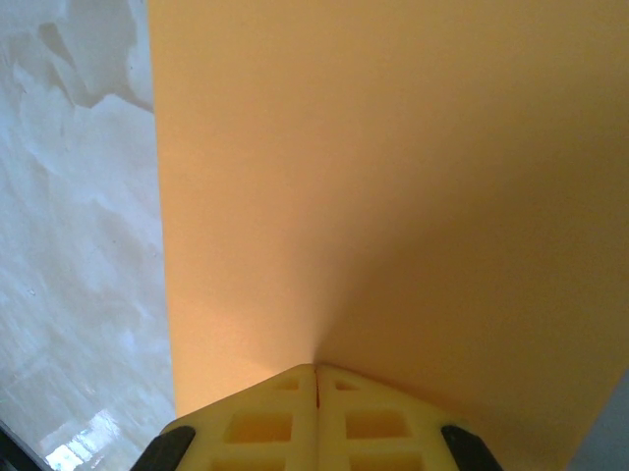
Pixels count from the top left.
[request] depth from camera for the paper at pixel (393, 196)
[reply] Around 6.6 centimetres.
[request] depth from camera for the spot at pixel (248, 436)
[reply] Around 7.2 centimetres.
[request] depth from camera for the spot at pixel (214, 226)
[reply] Around 9.3 centimetres.
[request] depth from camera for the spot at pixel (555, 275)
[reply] Around 5.7 centimetres.
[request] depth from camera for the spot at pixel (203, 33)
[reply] Around 7.5 centimetres.
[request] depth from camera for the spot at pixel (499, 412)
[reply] Around 7.0 centimetres.
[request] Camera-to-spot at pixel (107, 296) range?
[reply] Roughly 13.6 centimetres from the viewpoint.
